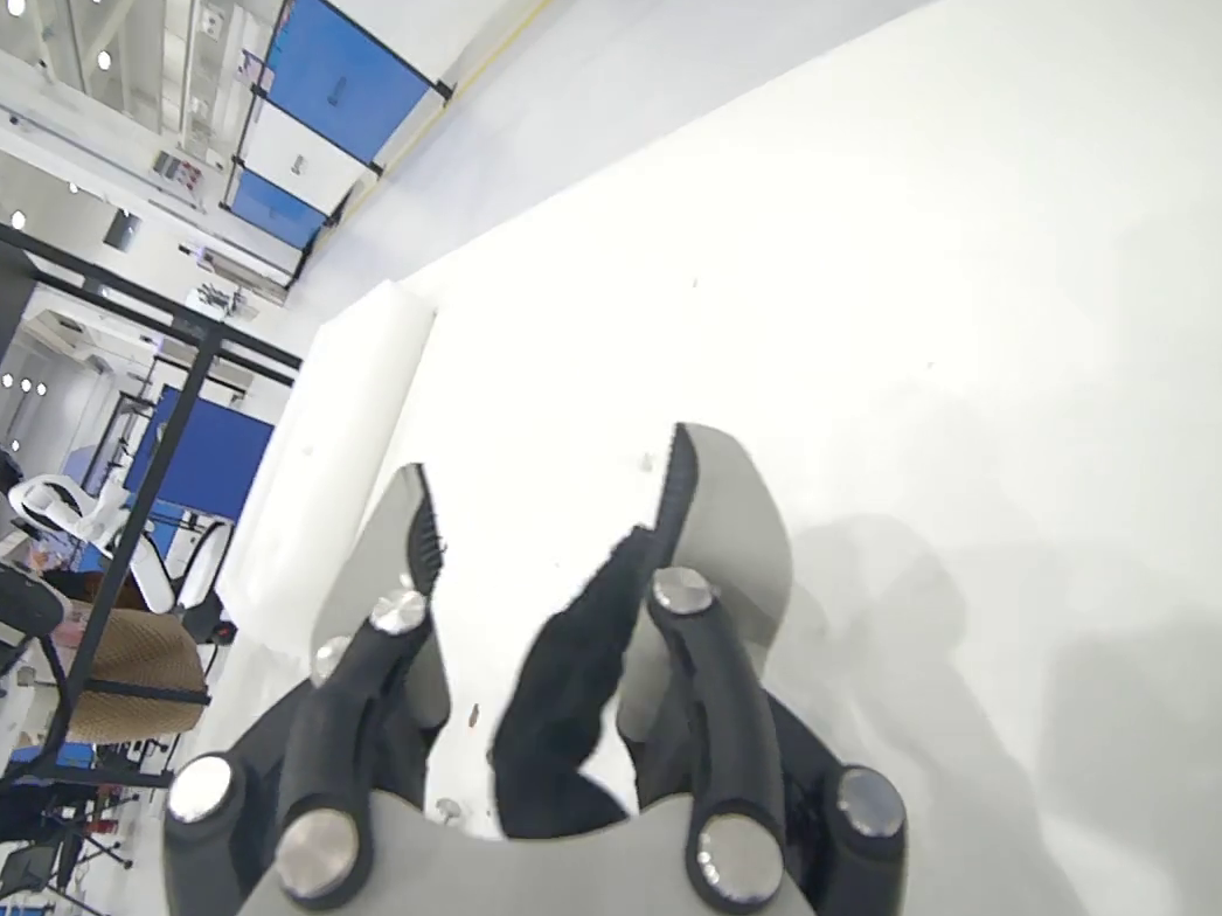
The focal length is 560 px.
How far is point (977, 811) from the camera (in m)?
0.110
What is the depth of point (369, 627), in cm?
8.5
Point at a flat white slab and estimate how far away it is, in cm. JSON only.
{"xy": [349, 439], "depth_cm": 42.3}
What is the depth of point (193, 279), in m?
4.521
